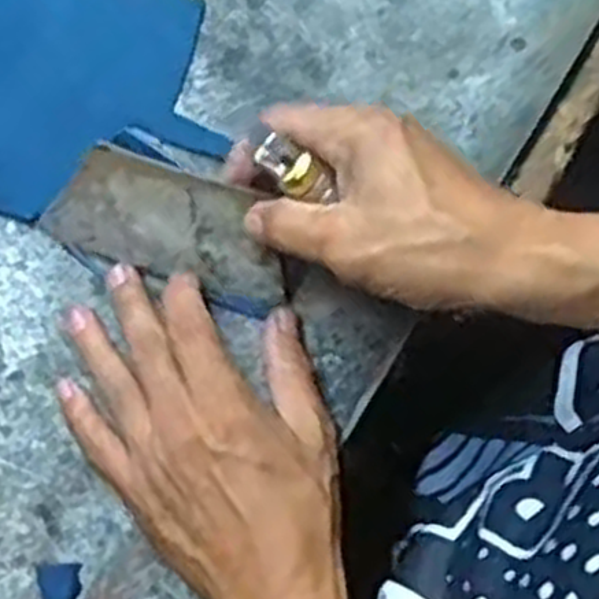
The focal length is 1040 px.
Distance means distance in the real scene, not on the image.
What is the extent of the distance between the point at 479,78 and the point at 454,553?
9.23 inches

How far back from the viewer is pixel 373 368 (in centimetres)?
48.6

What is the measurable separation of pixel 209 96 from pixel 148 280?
0.098m

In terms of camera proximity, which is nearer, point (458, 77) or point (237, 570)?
point (237, 570)

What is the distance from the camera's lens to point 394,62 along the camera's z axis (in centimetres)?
52.1

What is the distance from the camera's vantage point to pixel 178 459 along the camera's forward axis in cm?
43.0

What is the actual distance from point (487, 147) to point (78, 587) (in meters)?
0.280

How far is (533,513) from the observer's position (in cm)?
39.2

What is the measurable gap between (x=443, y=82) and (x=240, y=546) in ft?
0.810

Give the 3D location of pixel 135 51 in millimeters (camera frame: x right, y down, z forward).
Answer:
(-82, -124, 514)

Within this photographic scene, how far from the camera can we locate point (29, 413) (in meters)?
0.473

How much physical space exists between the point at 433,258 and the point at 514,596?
0.401 feet

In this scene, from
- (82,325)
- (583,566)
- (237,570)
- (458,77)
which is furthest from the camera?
(458,77)

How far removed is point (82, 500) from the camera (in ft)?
1.525

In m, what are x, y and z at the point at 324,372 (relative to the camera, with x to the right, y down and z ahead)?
(0.011, 0.034, 0.483)

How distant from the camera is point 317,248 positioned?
1.344 ft

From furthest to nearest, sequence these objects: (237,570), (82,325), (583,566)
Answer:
1. (82,325)
2. (237,570)
3. (583,566)

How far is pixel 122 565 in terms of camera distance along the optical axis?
0.461 meters

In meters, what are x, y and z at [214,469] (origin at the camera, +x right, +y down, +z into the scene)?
(-0.035, 0.069, 0.426)

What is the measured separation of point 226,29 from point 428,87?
105 mm

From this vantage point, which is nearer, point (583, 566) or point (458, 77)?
point (583, 566)

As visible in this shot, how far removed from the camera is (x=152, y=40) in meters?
0.514
